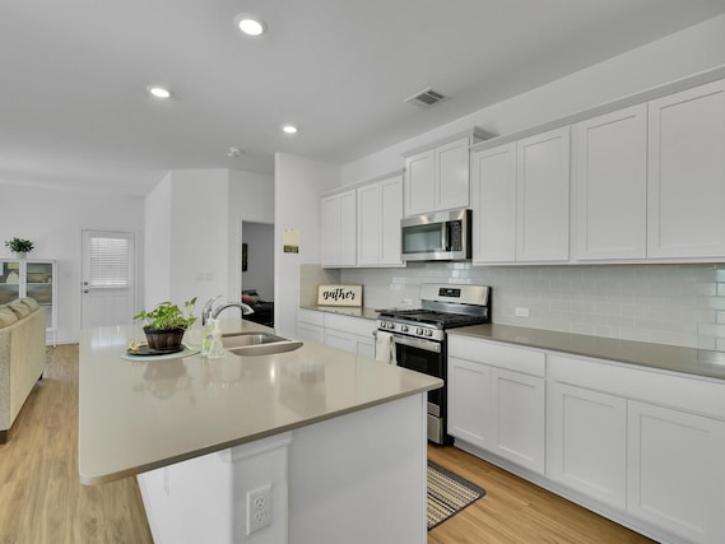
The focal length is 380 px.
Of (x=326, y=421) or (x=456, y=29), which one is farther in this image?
(x=456, y=29)

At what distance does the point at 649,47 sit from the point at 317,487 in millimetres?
2913

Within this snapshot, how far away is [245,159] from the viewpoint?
4716 millimetres

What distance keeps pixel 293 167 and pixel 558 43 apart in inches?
117

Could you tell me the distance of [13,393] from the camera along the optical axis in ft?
9.56

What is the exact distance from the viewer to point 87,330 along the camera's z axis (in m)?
2.53

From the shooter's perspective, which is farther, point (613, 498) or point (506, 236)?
point (506, 236)

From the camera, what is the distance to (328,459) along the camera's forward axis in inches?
47.3

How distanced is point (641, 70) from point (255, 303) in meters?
5.52

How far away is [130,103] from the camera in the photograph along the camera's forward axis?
10.2ft

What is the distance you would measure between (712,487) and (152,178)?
6505 mm

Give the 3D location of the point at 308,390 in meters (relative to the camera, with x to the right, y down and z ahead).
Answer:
(-0.19, 0.41, 1.32)

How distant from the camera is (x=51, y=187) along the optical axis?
6199 millimetres

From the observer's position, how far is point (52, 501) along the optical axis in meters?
2.12

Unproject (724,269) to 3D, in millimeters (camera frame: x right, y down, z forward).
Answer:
(1861, -13, 1945)

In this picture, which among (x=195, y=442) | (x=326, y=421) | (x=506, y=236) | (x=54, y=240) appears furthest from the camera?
(x=54, y=240)

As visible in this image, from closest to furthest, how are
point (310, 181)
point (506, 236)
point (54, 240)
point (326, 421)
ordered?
point (326, 421) < point (506, 236) < point (310, 181) < point (54, 240)

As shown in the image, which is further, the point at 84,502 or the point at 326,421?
the point at 84,502

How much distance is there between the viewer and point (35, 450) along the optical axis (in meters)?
2.73

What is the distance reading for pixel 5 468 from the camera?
97.4 inches

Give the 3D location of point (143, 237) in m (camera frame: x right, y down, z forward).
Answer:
(-3.97, -0.62, 6.95)

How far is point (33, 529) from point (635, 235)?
3394mm

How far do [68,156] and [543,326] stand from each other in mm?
5428
